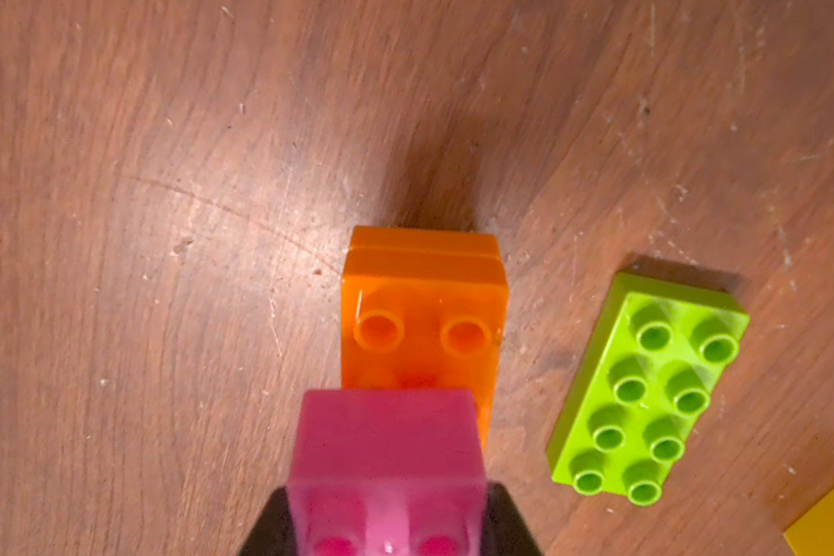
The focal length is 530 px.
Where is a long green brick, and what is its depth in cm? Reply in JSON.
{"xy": [663, 347], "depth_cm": 12.9}
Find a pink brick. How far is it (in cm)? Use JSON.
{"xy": [386, 490], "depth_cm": 8.2}
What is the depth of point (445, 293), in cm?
10.0
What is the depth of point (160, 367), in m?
0.162
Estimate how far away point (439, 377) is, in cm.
10.4
